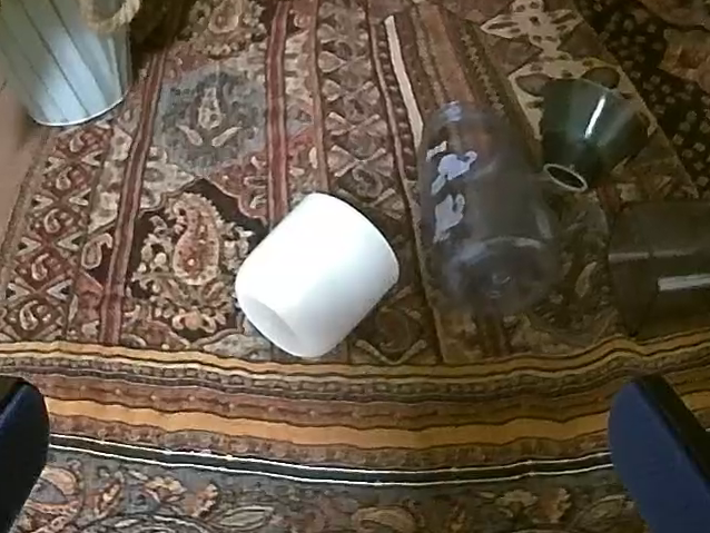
To reach the dark green cup at pixel column 593, row 119, does the white cup at pixel column 317, row 275 need to go left or right, judging by the image?
(1) left
(2) right
(2) right
Is the white cup at pixel column 317, row 275 wider than 0.037m in width?
(1) No
(2) Yes
(2) Yes
If the sunflower pot at pixel column 65, row 33 stays put, which way does the dark green cup at pixel column 593, row 119 go to reach it, right or left?
(1) right
(2) left
(2) left
Up or down in the image: which way must the patterned cloth at pixel column 337, row 501 move to reach the dark green cup at pixel column 593, row 119?
(1) down
(2) up
(2) up
Pretend the robot grabs the patterned cloth at pixel column 337, row 501 and brings it to the sunflower pot at pixel column 65, row 33. Does the gripper carry it left or right in the frame?
(1) right
(2) left
(2) left
On screen, is the patterned cloth at pixel column 337, row 501 positioned down or up compared with the white cup at pixel column 317, row 275?
(1) down
(2) up
(1) down
With the camera as the reference point, is the sunflower pot at pixel column 65, row 33 closer or farther than the patterned cloth at pixel column 337, row 501?
(1) farther
(2) closer
(1) farther
Which way, up or down in the image, would the dark green cup at pixel column 593, row 119 have to slide to end up at the sunflower pot at pixel column 65, row 33?
(1) up
(2) down
(1) up
